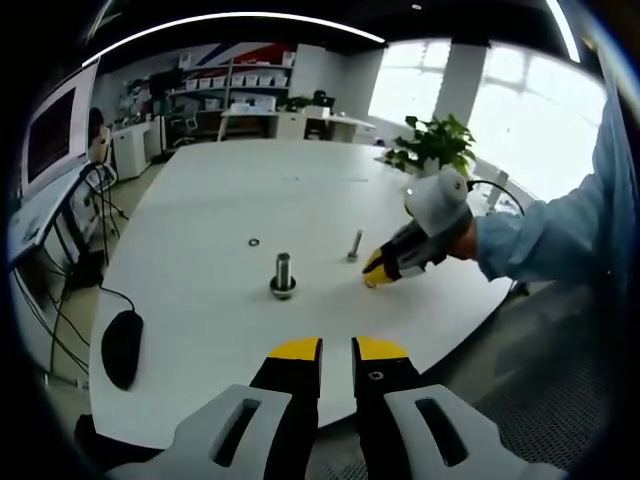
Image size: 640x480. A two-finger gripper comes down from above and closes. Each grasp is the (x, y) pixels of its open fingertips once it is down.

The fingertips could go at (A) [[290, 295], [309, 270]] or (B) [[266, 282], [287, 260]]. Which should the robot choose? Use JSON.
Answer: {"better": "B", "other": "misses"}

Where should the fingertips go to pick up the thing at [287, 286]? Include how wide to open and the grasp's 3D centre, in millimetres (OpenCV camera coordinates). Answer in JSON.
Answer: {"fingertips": [[268, 275], [297, 275]], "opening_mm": 38, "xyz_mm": [-67, 42, 272]}

